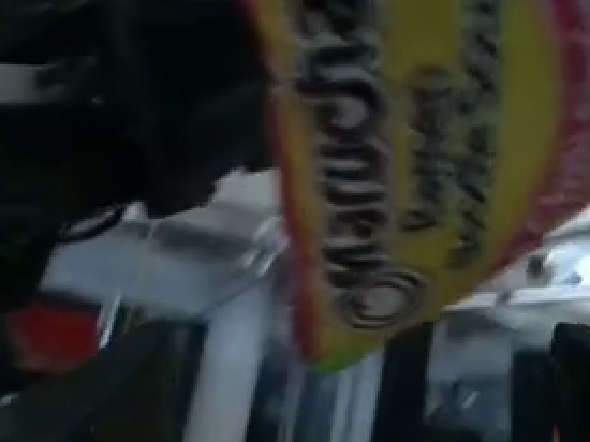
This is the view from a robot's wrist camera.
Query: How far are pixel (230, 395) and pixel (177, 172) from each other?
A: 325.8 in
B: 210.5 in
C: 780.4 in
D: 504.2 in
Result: B: 210.5 in
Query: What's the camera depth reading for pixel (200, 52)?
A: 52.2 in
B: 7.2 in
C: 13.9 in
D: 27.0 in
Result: B: 7.2 in
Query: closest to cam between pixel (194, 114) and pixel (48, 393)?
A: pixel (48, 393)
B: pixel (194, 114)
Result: A: pixel (48, 393)
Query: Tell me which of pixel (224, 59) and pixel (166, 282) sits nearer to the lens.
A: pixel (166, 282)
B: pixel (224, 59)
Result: B: pixel (224, 59)
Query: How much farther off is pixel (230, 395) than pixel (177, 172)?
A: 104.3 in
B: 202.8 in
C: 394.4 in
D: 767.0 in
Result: B: 202.8 in
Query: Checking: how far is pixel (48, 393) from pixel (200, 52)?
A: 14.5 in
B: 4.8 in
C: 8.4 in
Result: B: 4.8 in
